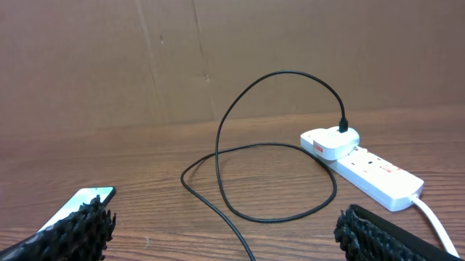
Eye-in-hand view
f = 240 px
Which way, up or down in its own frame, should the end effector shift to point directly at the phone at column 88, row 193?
Move down.

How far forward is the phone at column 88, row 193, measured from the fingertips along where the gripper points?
Estimated 26.0 cm.

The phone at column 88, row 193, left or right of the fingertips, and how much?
25.7 cm to the left, approximately.

